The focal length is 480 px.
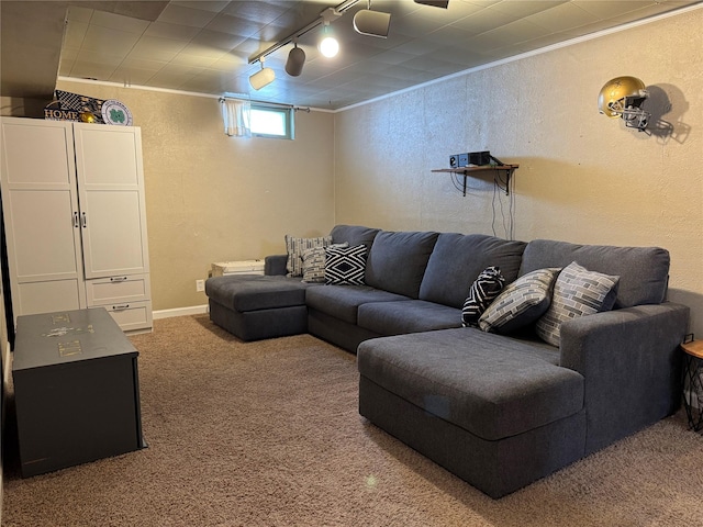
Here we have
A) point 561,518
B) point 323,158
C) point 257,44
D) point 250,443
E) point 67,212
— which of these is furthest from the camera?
point 323,158

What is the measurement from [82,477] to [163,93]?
3737 mm

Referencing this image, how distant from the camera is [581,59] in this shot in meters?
3.19

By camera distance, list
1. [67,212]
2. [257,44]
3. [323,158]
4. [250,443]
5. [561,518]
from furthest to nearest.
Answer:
[323,158] > [67,212] > [257,44] > [250,443] > [561,518]

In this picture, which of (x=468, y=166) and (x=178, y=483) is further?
(x=468, y=166)

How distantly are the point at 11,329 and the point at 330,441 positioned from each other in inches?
108

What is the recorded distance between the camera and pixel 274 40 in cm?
319

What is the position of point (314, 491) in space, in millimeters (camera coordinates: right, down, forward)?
(-151, 937, 1968)

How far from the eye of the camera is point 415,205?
15.3 ft

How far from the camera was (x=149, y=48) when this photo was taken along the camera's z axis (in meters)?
3.42

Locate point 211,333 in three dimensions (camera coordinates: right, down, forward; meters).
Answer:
(-1.26, 0.63, 4.32)

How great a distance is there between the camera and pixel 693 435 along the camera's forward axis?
243cm

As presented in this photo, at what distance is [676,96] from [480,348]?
1.87 metres

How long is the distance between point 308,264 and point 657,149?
287 centimetres

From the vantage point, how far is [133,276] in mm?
4238

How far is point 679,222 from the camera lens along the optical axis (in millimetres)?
2777

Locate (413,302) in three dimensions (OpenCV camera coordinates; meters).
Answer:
(0.46, 0.29, 3.57)

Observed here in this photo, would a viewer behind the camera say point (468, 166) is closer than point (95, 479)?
No

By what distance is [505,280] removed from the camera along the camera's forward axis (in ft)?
10.1

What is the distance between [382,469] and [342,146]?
4.29 meters

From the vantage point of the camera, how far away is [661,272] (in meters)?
2.57

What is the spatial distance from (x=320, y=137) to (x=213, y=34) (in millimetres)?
2708

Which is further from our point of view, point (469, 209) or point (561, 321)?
point (469, 209)
